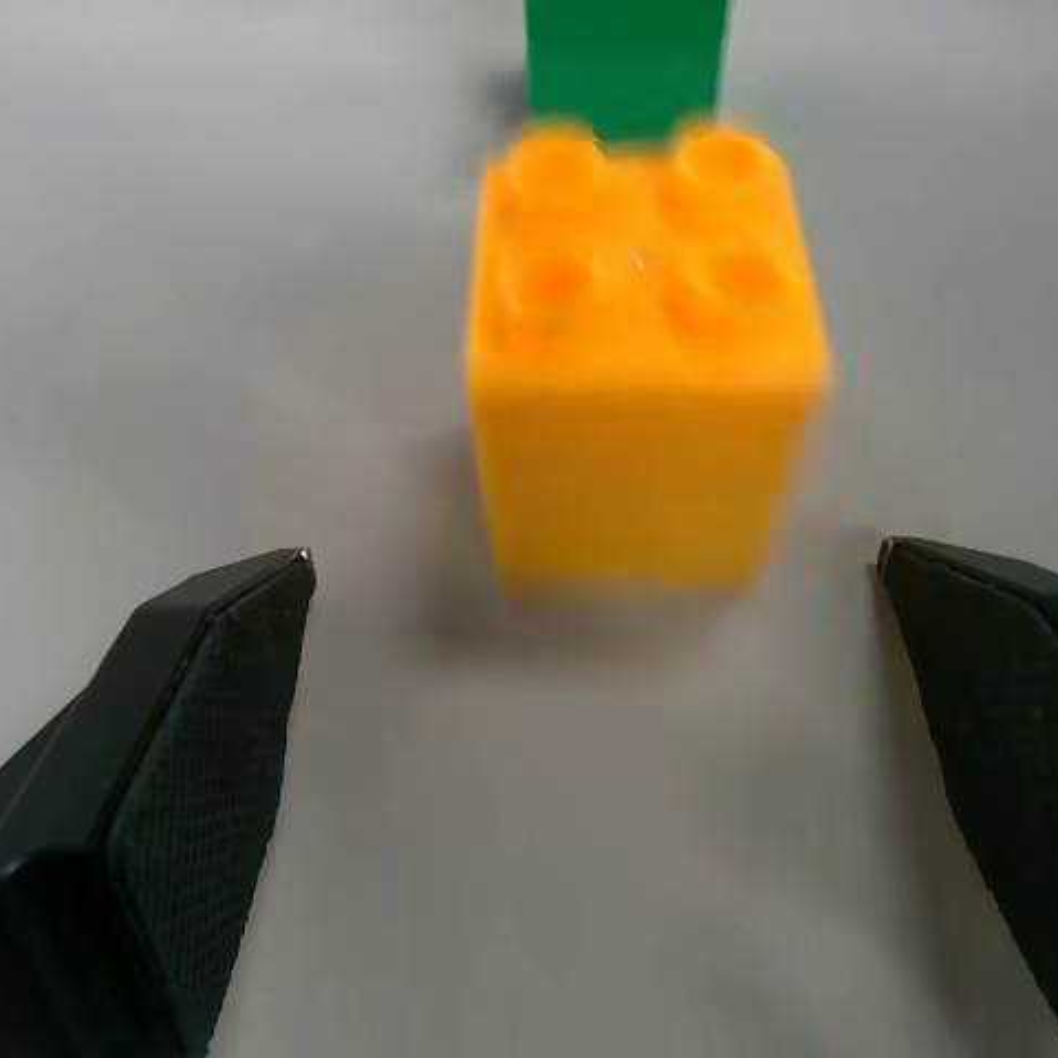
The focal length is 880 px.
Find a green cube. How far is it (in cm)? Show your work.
Position in the image: (622, 54)
Edges: (527, 72), (719, 72)
Span in pixels = 719 - 527 = 192 px
True span ≈ 2.9 cm
Depth = focal length × true span / span in pixels = 880 × 2.9 / 192 = 13.3 cm
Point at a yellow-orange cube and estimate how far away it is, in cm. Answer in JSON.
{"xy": [646, 364], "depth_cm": 7.5}
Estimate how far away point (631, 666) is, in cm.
9.5
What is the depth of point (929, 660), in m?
0.090
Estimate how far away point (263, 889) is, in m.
0.083
